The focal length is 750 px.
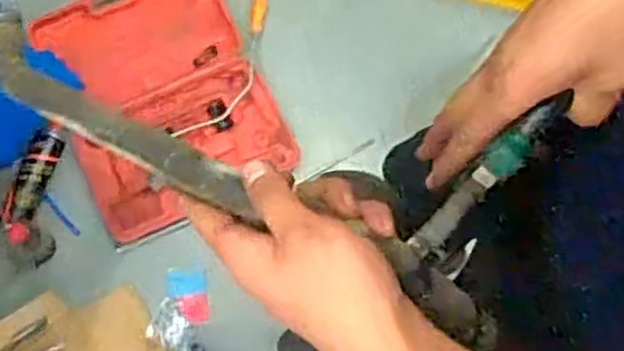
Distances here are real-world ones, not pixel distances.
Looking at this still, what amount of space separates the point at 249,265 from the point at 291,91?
1125 millimetres

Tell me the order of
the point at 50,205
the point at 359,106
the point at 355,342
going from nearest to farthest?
the point at 355,342, the point at 50,205, the point at 359,106

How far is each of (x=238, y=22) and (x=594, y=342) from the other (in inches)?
46.95

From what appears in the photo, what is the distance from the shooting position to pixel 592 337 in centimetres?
43.7

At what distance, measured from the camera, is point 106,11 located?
147.6 cm

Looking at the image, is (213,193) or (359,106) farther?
(359,106)

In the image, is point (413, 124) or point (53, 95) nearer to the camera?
point (53, 95)

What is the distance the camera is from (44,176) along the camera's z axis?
54.16 inches

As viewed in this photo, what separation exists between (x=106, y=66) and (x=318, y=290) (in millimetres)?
1130

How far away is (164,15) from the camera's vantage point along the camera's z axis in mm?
1483

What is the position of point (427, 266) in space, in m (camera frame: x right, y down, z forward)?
(0.062, 0.050, 0.451)

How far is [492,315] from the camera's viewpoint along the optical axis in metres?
0.45

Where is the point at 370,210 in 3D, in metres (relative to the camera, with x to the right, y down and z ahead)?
(0.031, 0.019, 0.447)

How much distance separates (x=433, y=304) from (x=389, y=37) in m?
1.20

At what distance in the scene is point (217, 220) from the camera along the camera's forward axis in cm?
44.9

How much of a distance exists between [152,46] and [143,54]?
0.080 ft

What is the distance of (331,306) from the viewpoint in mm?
414

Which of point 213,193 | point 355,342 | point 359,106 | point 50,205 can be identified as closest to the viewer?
point 355,342

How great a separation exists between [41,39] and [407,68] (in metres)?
0.73

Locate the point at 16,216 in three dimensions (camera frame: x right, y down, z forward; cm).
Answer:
(-55.2, 8.1, 135.1)

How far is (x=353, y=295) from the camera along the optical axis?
41.3cm

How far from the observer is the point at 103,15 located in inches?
57.10

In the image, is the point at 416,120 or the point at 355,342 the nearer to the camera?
the point at 355,342
